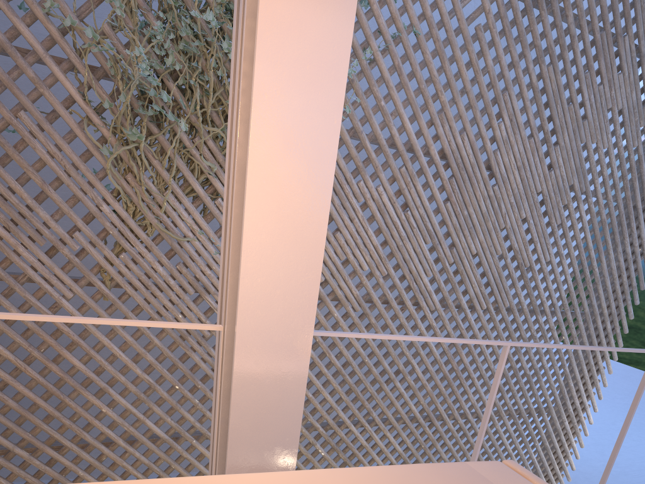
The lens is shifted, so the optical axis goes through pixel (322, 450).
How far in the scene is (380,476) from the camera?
81 centimetres

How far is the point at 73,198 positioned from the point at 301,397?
5.52ft

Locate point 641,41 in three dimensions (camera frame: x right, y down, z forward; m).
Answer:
(1.84, -2.36, 2.98)

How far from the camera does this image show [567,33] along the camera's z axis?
9.20ft

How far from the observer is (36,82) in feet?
6.02

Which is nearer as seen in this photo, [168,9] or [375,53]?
[168,9]

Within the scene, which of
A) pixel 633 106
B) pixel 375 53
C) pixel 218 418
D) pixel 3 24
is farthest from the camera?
pixel 633 106

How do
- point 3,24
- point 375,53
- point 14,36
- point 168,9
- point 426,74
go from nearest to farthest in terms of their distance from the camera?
point 14,36, point 168,9, point 375,53, point 3,24, point 426,74

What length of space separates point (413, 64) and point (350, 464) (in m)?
2.11

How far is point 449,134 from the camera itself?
2665 mm

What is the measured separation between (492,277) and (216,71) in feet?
6.30

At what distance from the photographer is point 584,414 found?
7539 millimetres

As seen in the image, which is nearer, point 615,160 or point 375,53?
point 375,53

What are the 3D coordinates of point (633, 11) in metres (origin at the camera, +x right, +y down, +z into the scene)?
(2.42, -3.42, 4.04)

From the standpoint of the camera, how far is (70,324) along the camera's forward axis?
227cm

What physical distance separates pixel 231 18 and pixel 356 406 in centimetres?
304

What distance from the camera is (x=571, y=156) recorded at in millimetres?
3096

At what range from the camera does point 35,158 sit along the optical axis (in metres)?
3.07

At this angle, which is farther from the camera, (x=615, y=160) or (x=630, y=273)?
(x=630, y=273)

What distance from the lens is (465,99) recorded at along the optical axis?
152 inches

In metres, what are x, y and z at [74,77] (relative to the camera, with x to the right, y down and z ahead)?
(-1.43, -2.14, 2.98)

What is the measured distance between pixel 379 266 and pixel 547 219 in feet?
8.68

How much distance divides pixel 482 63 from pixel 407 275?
216cm
